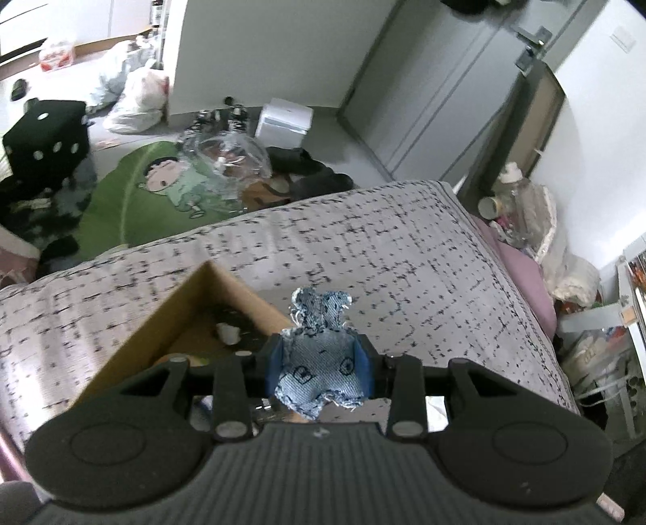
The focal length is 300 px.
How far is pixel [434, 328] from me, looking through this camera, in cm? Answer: 42.1 cm
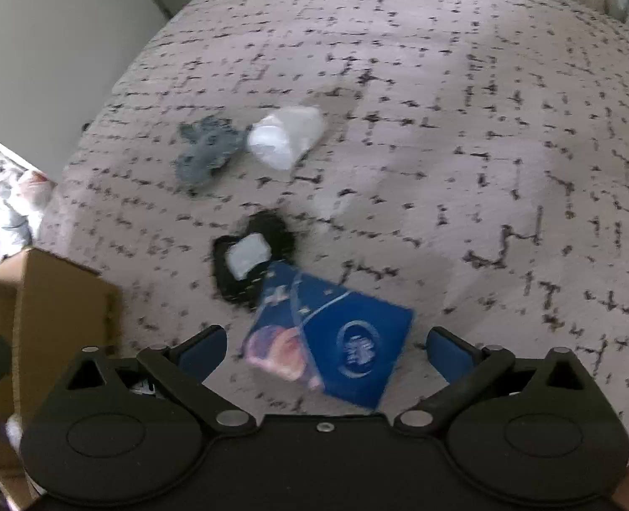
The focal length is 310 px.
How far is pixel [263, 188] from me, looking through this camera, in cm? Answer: 20.2 cm
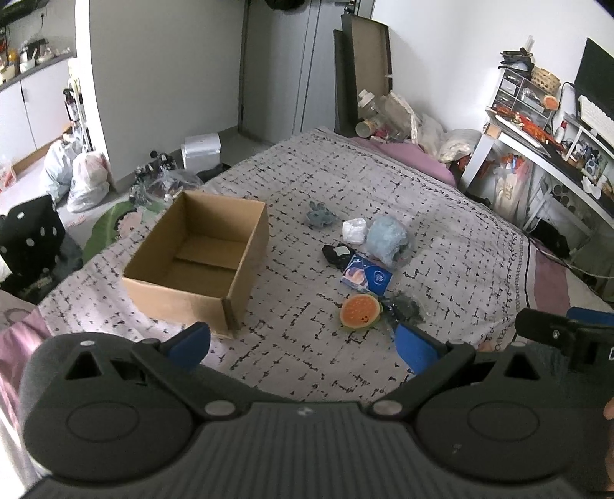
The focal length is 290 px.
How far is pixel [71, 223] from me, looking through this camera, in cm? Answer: 104.1 cm
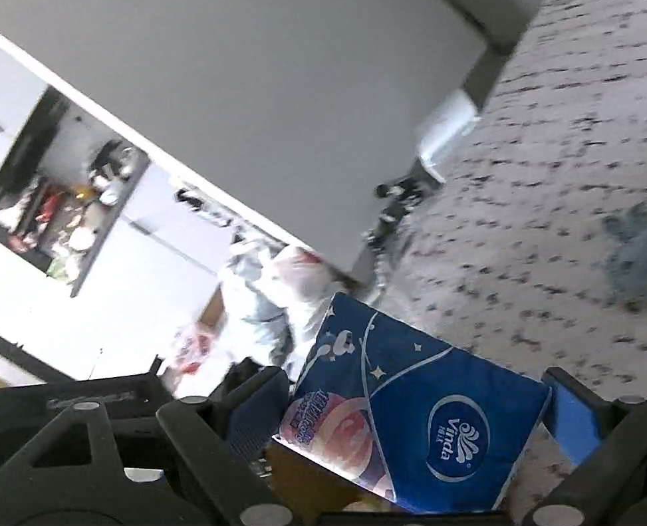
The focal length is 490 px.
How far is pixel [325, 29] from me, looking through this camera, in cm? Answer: 129.7 cm
